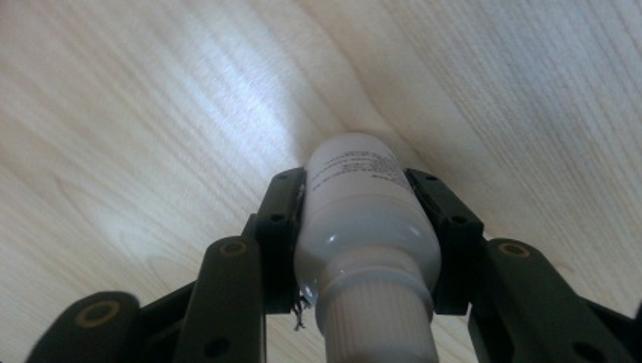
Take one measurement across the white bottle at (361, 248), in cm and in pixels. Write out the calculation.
Actual span ≈ 3.1 cm
Endpoints: (297, 248), (439, 248)
Apparent span = 439 - 297 = 142 px
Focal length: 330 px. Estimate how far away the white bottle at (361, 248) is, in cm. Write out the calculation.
Distance = focal length * actual span / apparent span = 330 * 3.1 / 142 = 7.2 cm
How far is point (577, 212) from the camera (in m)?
0.12
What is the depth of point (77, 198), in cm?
13.1
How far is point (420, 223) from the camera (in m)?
0.07
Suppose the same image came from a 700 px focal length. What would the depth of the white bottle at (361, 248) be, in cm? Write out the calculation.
Distance = focal length * actual span / apparent span = 700 * 3.1 / 142 = 15.3 cm
